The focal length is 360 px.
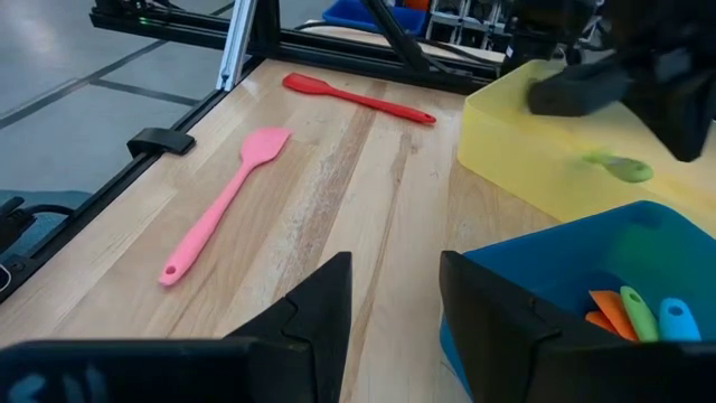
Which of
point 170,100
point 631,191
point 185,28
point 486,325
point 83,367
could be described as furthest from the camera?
point 170,100

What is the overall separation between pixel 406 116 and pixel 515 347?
396 mm

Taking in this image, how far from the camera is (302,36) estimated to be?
543mm

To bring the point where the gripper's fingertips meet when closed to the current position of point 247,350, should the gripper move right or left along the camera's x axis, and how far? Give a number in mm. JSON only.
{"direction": "left", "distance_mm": 21}

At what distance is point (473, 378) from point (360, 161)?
11.93 inches

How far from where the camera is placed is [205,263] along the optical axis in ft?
0.880

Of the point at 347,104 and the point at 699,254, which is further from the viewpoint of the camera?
the point at 347,104

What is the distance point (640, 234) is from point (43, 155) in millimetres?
2130

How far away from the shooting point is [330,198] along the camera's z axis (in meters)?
0.329

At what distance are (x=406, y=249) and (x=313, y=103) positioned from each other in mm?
241

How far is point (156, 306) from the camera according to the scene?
0.240 m

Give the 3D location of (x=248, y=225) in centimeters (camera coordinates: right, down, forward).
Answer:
(-9.2, 1.8, 29.9)

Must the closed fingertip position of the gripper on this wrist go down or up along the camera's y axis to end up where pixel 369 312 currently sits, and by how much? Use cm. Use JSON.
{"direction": "down", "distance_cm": 5.8}

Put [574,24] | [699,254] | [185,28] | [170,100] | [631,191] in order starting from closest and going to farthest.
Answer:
[699,254]
[631,191]
[574,24]
[185,28]
[170,100]

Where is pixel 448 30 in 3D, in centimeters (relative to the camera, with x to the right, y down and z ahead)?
(44.6, -87.6, 182.5)

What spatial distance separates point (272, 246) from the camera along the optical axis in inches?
11.21

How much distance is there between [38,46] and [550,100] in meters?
3.228

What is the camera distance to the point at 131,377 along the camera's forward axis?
3.5 cm

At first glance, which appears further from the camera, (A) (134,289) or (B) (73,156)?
(B) (73,156)

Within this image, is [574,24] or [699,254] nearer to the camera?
[699,254]

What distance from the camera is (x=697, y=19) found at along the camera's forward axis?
0.208 m

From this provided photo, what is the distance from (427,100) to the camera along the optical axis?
0.481 metres

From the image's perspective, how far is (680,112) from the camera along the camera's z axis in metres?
0.236

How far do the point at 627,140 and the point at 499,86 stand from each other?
0.182 metres

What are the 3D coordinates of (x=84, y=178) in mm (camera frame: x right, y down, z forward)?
(-1169, -107, 1519)

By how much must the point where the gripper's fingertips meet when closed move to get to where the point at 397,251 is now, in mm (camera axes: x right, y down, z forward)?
(20, 20, 184)

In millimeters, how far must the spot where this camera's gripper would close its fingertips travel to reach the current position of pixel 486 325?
38
